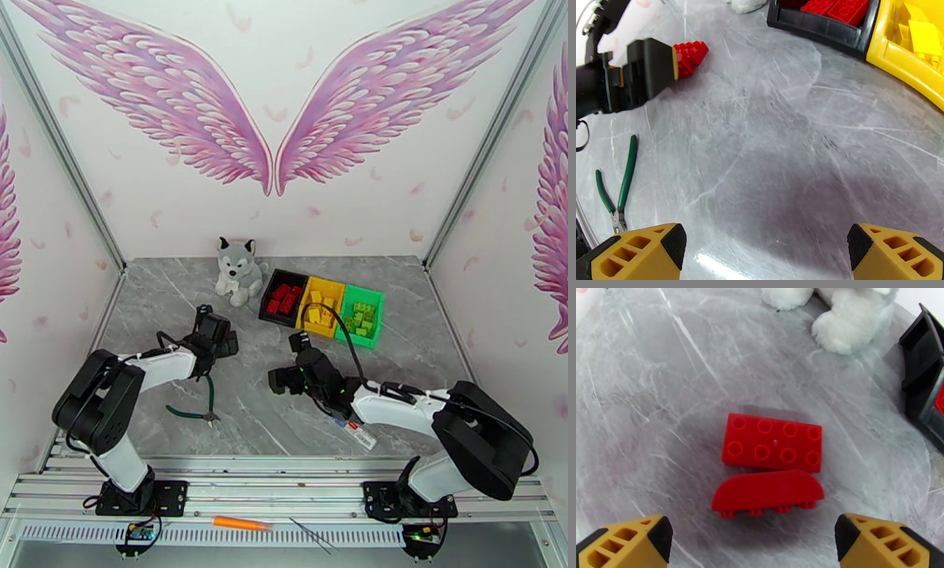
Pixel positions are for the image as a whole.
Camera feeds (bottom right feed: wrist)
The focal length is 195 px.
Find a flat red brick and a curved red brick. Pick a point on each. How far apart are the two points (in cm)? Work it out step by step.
Flat red brick: at (771, 442), depth ≈ 11.8 cm
Curved red brick: at (767, 493), depth ≈ 9.9 cm
Gap in the image plane ≈ 2.6 cm
Depth gap = 11.8 - 9.9 = 1.9 cm
Total distance = sqrt(gap in the image plane^2 + depth gap^2) = sqrt(2.6^2 + 1.9^2) = 3.2 cm
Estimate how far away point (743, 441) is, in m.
0.12
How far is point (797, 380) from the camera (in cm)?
15.6
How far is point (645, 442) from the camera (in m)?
0.13
